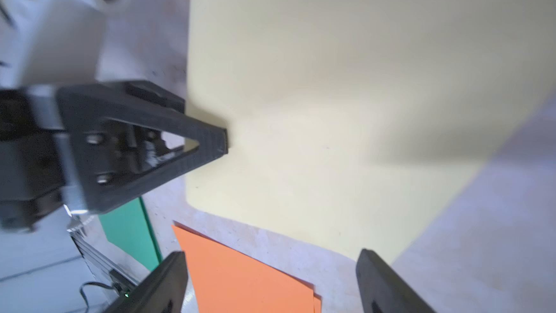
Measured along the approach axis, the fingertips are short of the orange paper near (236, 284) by 9.0 centimetres.
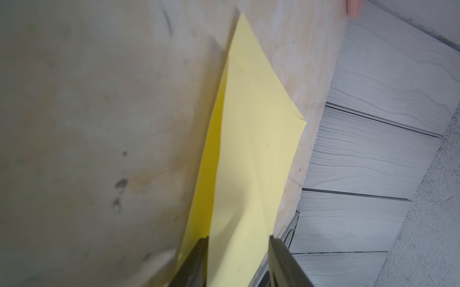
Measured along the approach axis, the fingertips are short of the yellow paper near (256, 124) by 4.8 centimetres.
